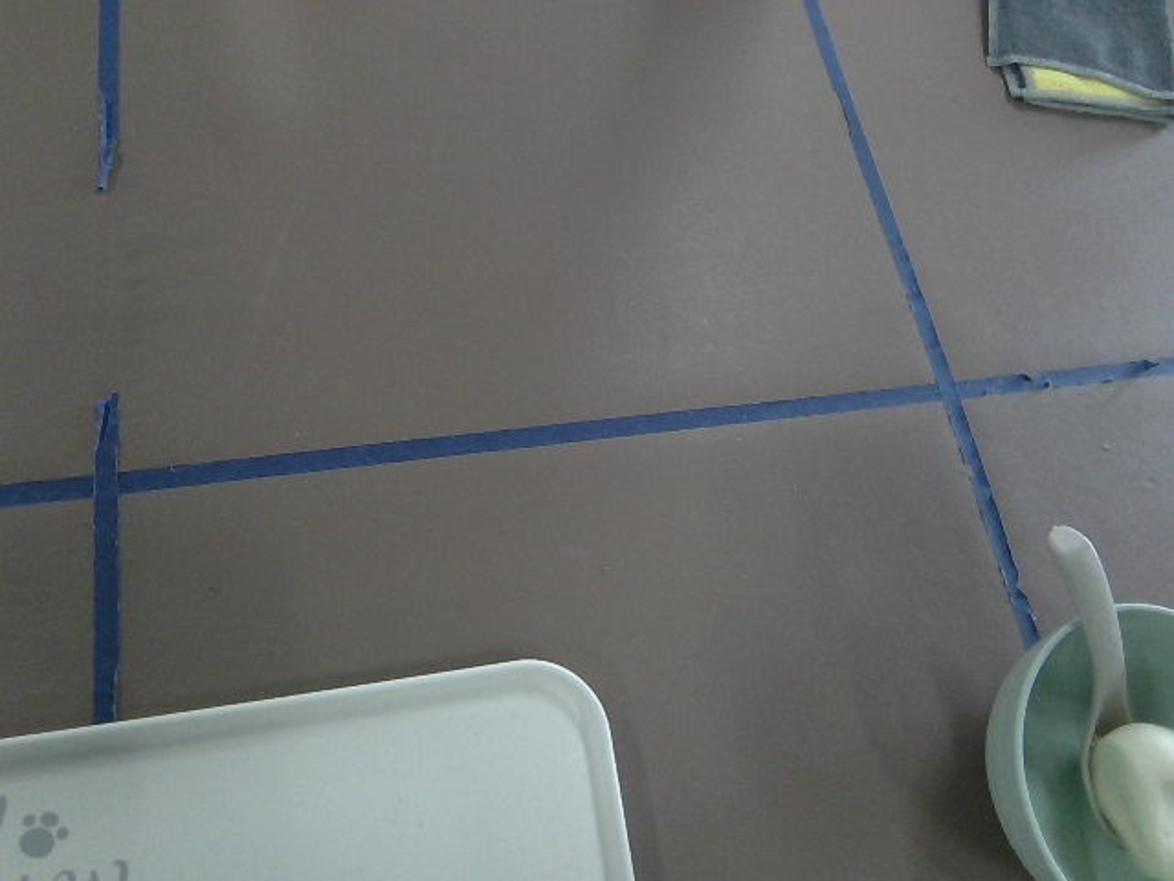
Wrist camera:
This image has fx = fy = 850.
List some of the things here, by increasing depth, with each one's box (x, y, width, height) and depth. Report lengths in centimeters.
white tray: [0, 661, 633, 220], 34.1 cm
white spoon: [1047, 527, 127, 354], 35.6 cm
light green bowl: [987, 604, 187, 277], 36.8 cm
yellow cloth: [1022, 64, 145, 44], 52.6 cm
gray cloth: [989, 0, 185, 99], 54.0 cm

